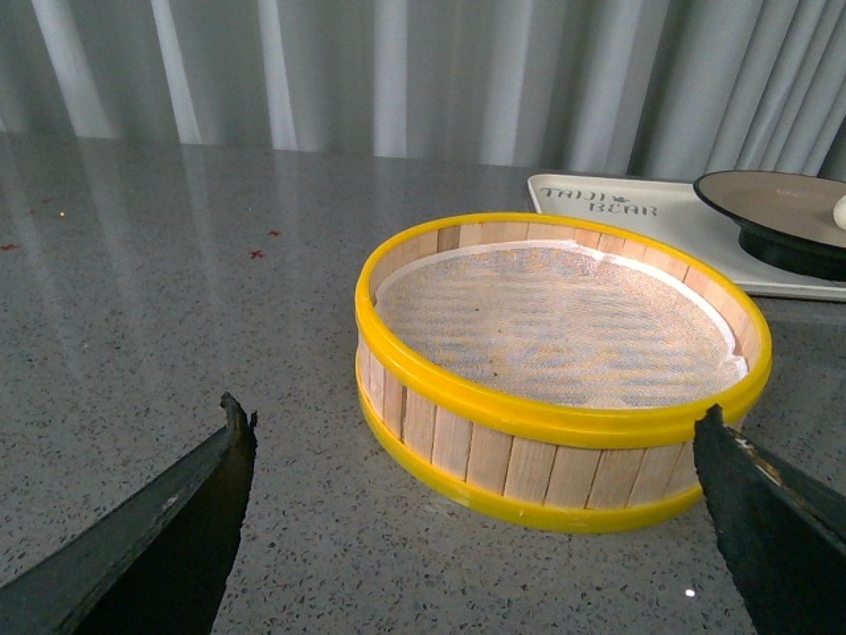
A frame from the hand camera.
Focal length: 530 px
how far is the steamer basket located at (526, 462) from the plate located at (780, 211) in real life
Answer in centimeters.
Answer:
Roughly 48.6cm
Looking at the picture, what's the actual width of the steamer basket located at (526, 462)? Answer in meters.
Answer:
Roughly 0.176m
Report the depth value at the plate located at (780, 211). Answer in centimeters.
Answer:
Roughly 53.5cm
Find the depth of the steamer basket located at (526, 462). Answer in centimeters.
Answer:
Roughly 21.7cm
